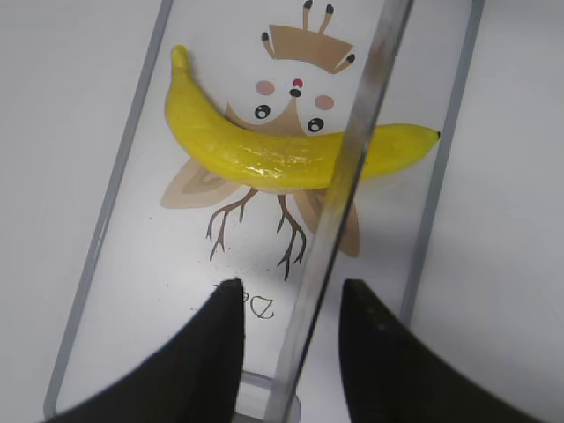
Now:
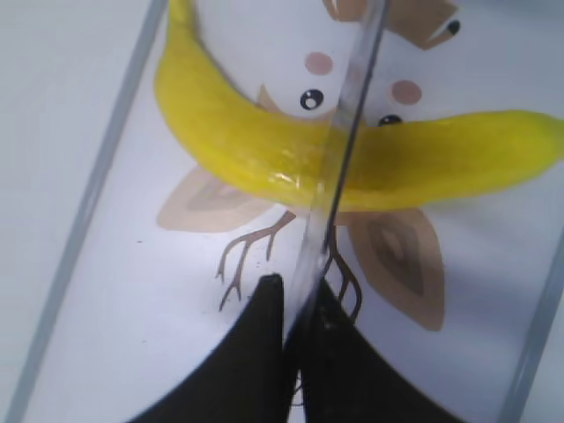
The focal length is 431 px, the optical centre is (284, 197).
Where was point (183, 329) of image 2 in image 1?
[186, 275]
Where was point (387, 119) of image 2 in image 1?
[313, 121]
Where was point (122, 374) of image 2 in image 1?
[145, 311]
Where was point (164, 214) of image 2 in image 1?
[166, 197]
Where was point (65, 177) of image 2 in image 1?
[93, 177]
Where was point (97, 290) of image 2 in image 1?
[122, 254]
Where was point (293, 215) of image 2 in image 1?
[256, 190]
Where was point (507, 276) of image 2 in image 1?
[398, 218]
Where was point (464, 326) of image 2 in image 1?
[374, 253]
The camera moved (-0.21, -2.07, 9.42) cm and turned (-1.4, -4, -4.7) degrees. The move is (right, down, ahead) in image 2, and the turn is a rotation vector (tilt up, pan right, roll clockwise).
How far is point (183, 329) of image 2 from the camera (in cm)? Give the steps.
In image 1: (186, 275)
Lens distortion: small
Without the rotation = (186, 275) rotated by (1.4, 4, 4.7) degrees = (212, 256)
Disparity in y = 256 - 329 = -73 px
Pixels from centre = 256 - 197 = 59 px
Depth = (focal length * move down - pixels from centre * move ahead) / disparity = (431 * (-2.07) - 59 * 9.42) / (-73) = (-892.17 - 555.78) / (-73) = -1447.95 / (-73) = 19.8 cm
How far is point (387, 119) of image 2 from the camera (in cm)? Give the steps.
In image 1: (313, 121)
Lens distortion: small
Without the rotation = (313, 121) rotated by (1.4, 4, 4.7) degrees = (350, 113)
Disparity in x = 350 - 387 = -37 px
Pixels from centre = 350 - 284 = 66 px
Depth = (focal length * move right - pixels from centre * move ahead) / disparity = (431 * (-0.21) - 66 * 9.42) / (-37) = (-90.51 - 621.72) / (-37) = -712.23 / (-37) = 19.2 cm
